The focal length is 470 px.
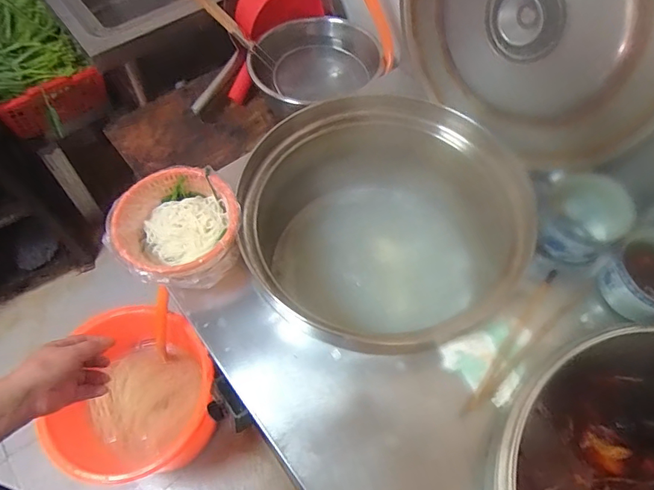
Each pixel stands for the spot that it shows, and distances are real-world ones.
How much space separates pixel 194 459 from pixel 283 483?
27.0cm

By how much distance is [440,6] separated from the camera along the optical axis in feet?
2.596

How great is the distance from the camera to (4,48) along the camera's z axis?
138.7 cm

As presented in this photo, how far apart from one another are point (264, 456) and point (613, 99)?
47.08 inches

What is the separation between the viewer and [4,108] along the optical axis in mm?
1278

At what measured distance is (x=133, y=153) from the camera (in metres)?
1.104

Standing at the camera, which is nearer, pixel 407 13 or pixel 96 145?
pixel 407 13

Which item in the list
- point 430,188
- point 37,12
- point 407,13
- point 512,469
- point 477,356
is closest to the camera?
point 512,469

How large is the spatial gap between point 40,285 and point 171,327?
0.875m

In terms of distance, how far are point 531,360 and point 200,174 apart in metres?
0.565

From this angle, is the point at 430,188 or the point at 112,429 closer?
the point at 430,188

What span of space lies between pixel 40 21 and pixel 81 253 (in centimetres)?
75.4

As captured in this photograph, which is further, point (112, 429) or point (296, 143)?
point (112, 429)

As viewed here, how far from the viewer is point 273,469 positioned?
1324 millimetres

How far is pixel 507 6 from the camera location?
0.692 meters

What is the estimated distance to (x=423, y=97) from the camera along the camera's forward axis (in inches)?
33.42

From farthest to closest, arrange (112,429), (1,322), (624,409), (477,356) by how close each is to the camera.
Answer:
(1,322) → (112,429) → (624,409) → (477,356)

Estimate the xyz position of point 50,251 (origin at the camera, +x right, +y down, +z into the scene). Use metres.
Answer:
(-0.946, 0.022, 1.623)

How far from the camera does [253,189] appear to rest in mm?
801

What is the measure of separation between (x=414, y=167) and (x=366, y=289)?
25.9cm

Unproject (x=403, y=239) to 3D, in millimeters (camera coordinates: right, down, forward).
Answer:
(158, -11, 986)

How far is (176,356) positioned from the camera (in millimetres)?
1373

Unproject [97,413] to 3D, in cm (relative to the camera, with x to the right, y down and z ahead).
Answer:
(-60.1, 44.3, 124.5)
